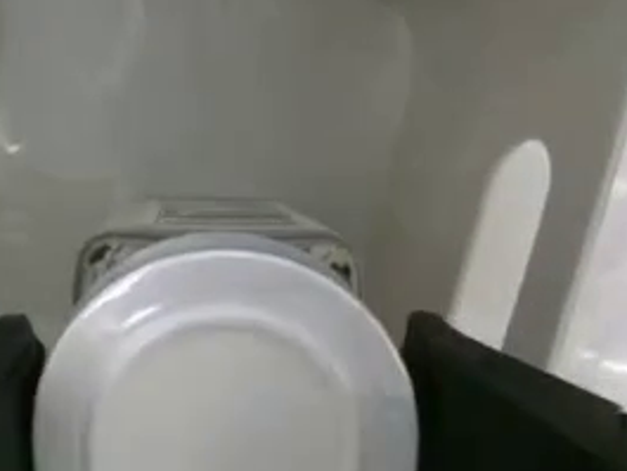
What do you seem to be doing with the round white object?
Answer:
Gripping it to move it
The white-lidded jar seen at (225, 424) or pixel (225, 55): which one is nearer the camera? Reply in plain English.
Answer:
The white-lidded jar seen at (225, 424) is closer.
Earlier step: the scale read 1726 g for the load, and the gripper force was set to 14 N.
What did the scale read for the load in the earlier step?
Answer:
The scale read 1726 g for the load.
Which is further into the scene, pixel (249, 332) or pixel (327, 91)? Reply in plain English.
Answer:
That's pixel (327, 91).
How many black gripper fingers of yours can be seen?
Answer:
Two
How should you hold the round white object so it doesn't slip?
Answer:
Grip evenly on opposite sides
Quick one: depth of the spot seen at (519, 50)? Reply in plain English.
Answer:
Roughly 15.5 centimeters.
